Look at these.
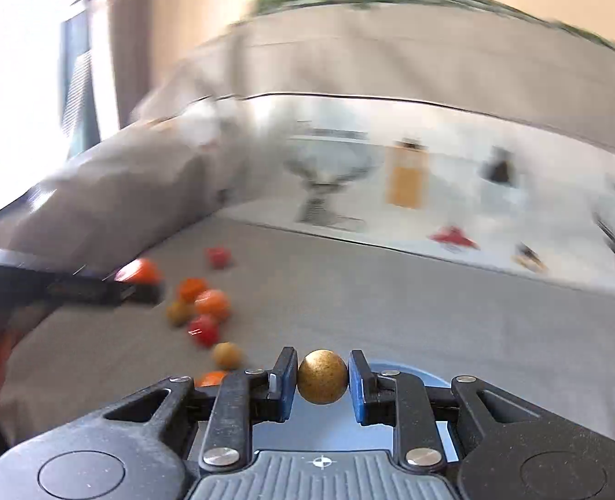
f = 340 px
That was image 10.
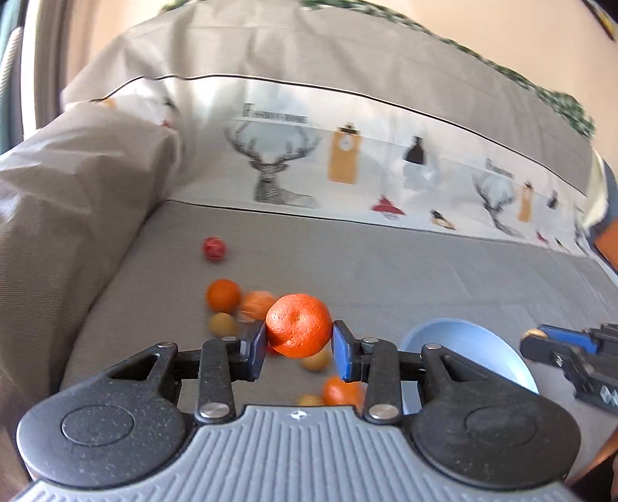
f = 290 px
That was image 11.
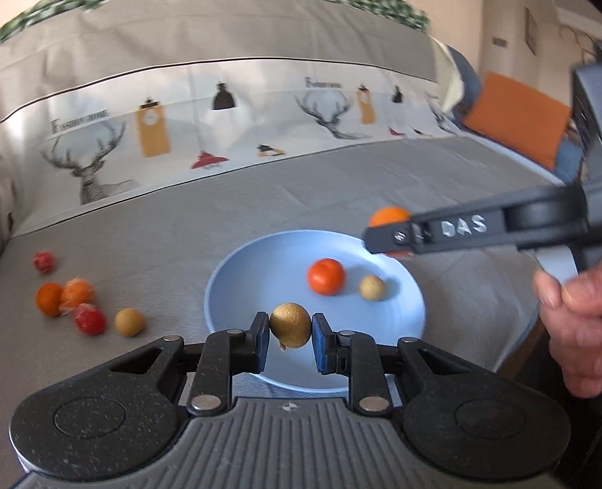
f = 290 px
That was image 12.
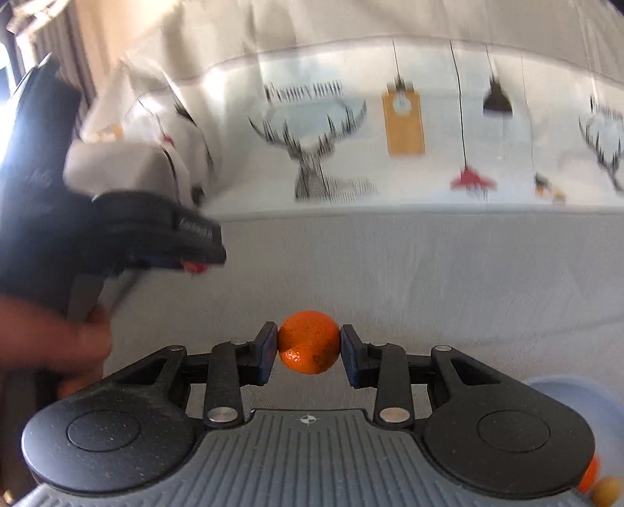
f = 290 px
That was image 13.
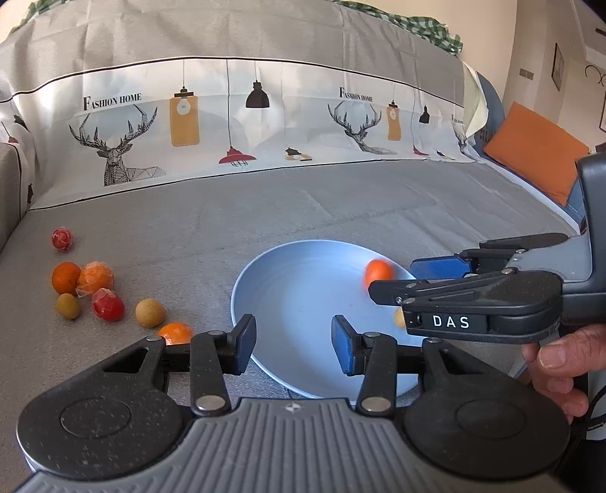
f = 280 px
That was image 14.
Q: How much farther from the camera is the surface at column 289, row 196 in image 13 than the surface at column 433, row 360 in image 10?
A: 10.5 centimeters
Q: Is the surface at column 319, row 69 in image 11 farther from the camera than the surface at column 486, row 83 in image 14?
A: Nope
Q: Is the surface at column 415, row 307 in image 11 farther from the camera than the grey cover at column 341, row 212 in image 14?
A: Nope
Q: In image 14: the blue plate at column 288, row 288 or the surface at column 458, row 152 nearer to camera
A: The blue plate at column 288, row 288
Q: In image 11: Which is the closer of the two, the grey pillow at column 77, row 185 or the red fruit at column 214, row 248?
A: The grey pillow
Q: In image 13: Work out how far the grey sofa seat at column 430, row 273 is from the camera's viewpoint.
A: Around 27.3 centimeters
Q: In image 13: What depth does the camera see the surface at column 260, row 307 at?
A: Around 27.5 centimeters
